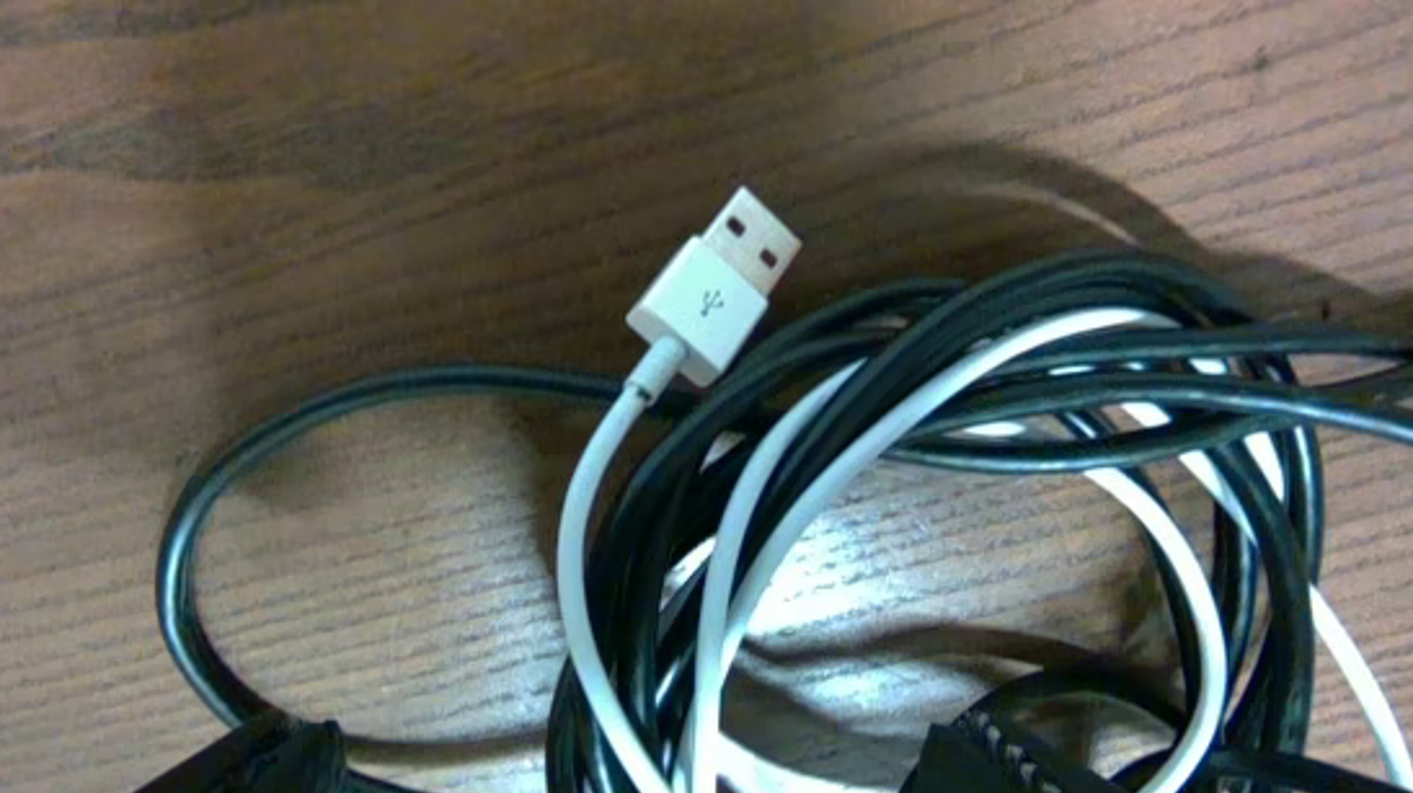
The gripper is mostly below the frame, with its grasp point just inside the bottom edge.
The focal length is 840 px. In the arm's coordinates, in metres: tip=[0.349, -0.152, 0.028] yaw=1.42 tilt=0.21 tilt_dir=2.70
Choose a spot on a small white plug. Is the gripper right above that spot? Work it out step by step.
Small white plug: at (701, 306)
Going straight down, the gripper lands at: (628, 762)
Error right in the picture ≈ 0.010 m
Error up in the picture ≈ 0.050 m
Picture right, in the arm's axes = (cos(yaw), sin(yaw)) = (cos(1.42), sin(1.42)) = (0.150, 0.989)
Picture up, in the arm's axes = (-sin(yaw), cos(yaw)) = (-0.989, 0.150)
Move = error right × picture right + error up × picture up = 0.010 × (0.150, 0.989) + 0.050 × (-0.989, 0.150) = (-0.048, 0.017) m
Goal = tip + move = (0.349, -0.152) + (-0.048, 0.017) = (0.301, -0.135) m
Distance to move = √((-0.048)² + 0.017²) = 0.051 m
Lined up (within 0.02 m)? 0.051 ≥ 0.02, so no
